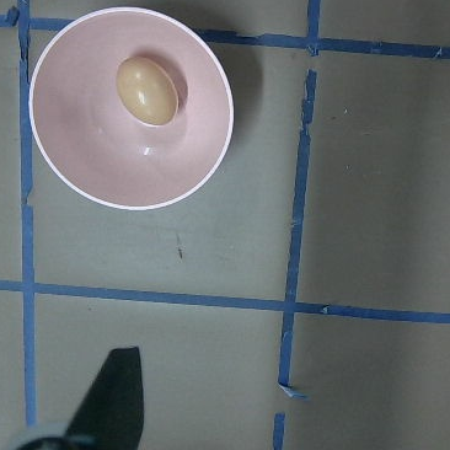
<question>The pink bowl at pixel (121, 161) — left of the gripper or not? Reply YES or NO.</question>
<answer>YES.</answer>
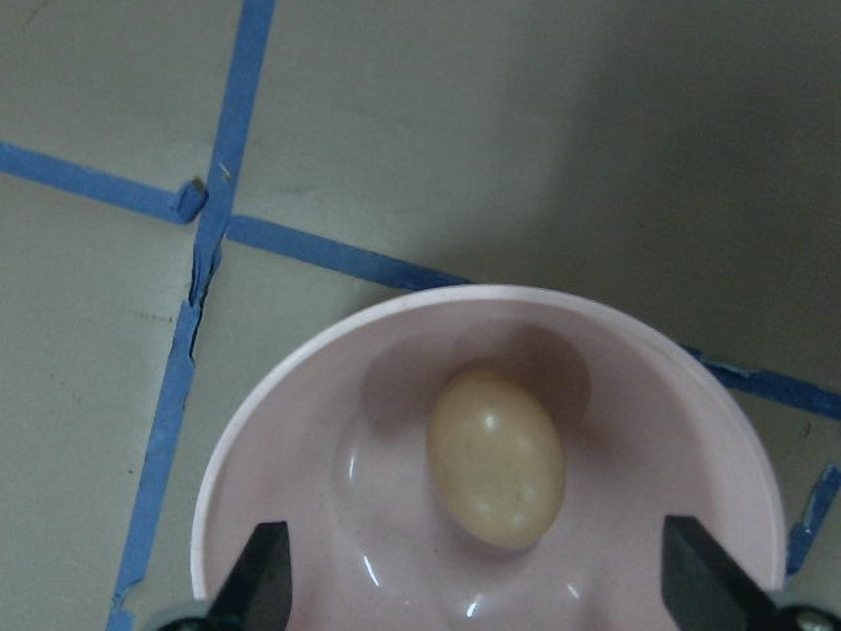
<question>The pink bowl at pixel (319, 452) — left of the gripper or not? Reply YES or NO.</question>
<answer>YES.</answer>
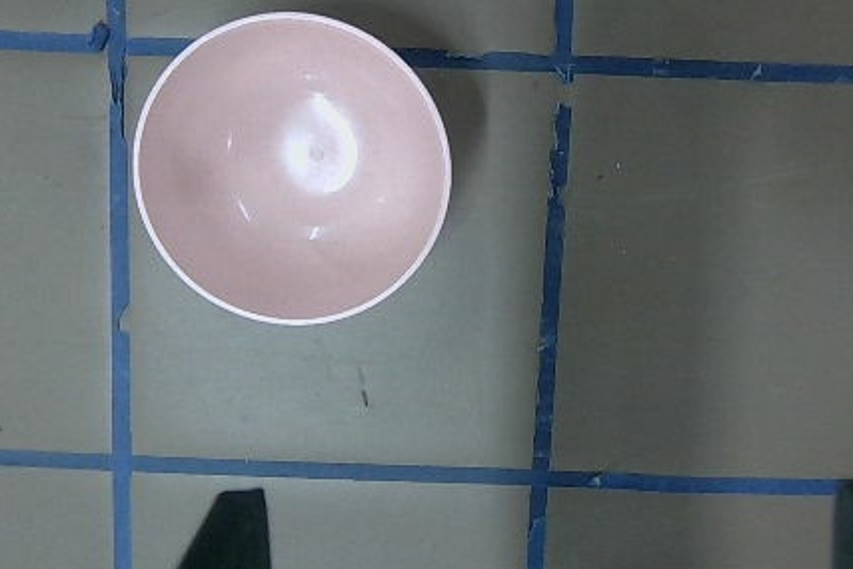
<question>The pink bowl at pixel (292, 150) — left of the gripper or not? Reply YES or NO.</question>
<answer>YES.</answer>
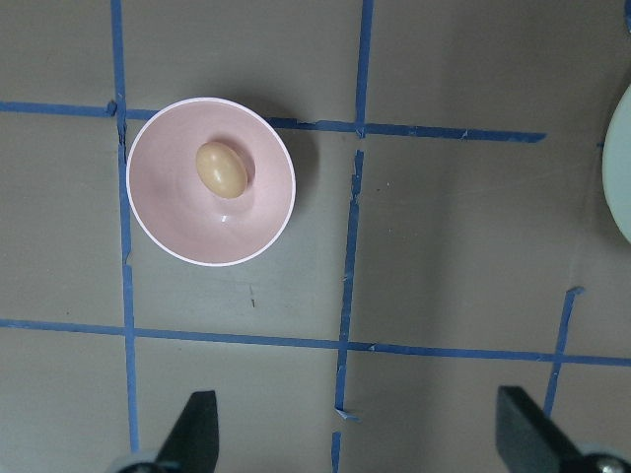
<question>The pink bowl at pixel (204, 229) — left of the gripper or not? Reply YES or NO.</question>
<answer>YES.</answer>
